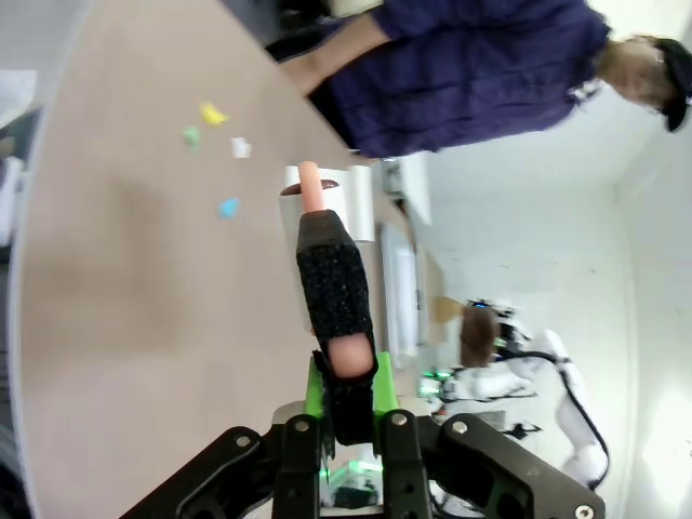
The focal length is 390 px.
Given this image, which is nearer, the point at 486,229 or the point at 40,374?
the point at 40,374

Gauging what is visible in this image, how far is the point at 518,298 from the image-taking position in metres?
3.800

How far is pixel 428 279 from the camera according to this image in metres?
2.543

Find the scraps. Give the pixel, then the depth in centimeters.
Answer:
(216, 114), 36.9 centimeters

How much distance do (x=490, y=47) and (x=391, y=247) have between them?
584 millimetres

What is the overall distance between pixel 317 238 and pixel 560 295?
4128 mm

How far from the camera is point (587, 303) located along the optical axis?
3.526m

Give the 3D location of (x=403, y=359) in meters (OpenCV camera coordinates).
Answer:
(0.139, 0.222, 1.056)

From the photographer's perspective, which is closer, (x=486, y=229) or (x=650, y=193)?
(x=650, y=193)

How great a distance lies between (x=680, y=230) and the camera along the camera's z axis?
222.6cm

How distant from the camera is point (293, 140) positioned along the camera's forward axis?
538 millimetres

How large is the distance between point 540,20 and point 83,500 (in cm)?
93.9

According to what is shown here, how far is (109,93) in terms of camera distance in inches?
9.26

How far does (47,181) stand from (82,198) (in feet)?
0.105

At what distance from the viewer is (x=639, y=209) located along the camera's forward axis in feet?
9.737

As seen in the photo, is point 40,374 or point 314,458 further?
point 40,374

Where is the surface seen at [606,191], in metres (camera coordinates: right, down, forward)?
(2.757, -0.954, 3.581)

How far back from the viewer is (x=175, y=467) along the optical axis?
0.279 meters
